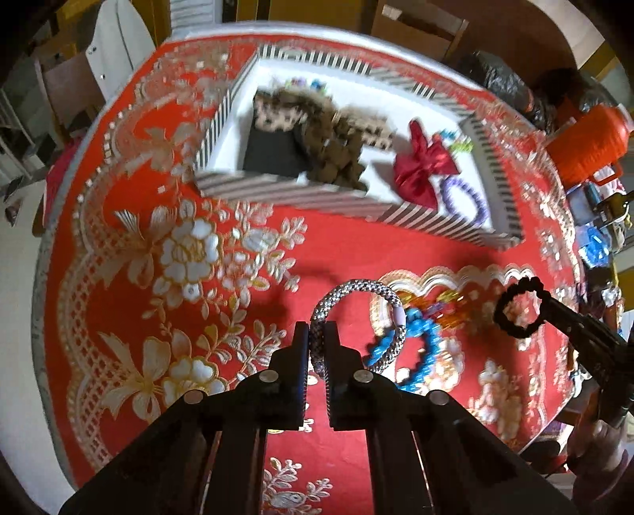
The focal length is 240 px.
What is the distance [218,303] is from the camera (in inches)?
6.24

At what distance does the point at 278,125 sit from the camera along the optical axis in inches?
6.76

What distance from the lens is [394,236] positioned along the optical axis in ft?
0.672

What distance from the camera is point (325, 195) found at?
0.169 m

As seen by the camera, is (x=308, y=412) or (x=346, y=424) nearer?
(x=346, y=424)

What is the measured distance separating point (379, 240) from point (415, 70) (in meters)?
0.430

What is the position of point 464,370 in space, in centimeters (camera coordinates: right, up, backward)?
(13.8, -9.8, -18.4)

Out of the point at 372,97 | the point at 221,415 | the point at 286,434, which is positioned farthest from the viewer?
the point at 372,97

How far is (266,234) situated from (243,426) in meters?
0.144

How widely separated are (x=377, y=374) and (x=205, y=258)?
14.2 centimetres

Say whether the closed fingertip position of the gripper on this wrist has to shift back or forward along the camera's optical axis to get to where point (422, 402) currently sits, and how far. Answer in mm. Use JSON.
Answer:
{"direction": "back", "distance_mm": 63}

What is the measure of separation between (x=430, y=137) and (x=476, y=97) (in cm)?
36.7

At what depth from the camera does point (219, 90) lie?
0.717 ft

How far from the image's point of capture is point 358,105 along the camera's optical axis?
24.8cm

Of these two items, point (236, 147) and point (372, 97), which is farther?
point (372, 97)

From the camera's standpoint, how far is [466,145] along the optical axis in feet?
0.903

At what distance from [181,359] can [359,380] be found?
0.425 feet

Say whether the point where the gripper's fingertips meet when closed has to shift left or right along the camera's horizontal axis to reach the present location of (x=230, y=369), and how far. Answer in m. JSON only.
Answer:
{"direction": "left", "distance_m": 0.059}

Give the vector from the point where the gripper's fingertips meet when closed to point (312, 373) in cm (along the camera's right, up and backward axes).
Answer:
(-0.3, -4.1, -2.8)

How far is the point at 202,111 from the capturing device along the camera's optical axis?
0.669 feet

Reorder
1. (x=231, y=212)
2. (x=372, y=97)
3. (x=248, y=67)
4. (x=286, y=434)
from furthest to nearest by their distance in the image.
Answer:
(x=372, y=97) > (x=248, y=67) > (x=231, y=212) > (x=286, y=434)

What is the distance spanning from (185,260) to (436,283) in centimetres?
20.9

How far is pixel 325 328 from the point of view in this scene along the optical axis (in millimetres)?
117

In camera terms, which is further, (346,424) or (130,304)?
(130,304)

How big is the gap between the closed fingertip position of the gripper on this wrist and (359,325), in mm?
56

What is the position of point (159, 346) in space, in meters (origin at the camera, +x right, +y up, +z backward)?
(-0.112, -0.057, -0.139)

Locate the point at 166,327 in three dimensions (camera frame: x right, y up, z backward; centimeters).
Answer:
(-10.7, -4.4, -14.5)
